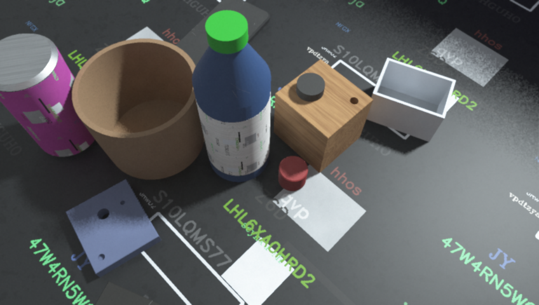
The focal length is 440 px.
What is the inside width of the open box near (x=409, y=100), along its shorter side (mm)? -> 48 mm
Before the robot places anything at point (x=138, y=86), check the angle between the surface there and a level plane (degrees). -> 86°
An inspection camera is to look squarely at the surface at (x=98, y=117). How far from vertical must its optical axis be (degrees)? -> 87°
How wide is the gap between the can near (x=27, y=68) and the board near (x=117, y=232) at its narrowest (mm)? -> 61 mm
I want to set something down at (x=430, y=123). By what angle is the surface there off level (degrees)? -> 90°
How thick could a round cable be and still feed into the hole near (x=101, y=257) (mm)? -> 7 mm
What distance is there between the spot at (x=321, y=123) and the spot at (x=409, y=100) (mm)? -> 156 mm
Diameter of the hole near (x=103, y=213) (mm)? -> 12 mm
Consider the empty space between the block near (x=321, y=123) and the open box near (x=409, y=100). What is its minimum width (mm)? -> 23 mm
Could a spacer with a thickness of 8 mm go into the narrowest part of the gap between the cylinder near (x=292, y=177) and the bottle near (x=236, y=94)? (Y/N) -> Y
